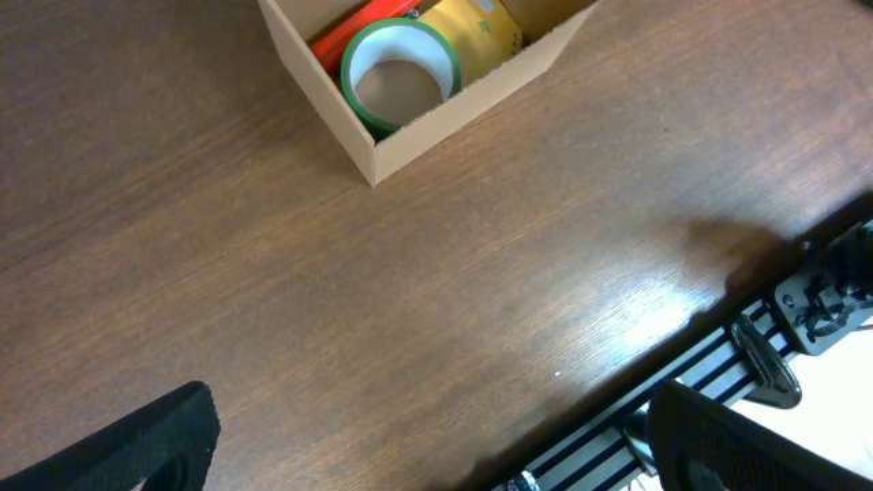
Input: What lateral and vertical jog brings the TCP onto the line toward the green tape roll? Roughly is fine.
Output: 36 mm to the left and 65 mm up.
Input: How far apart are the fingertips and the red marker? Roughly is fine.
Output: It's 321 mm.
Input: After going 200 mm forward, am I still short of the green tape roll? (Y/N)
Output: Y.
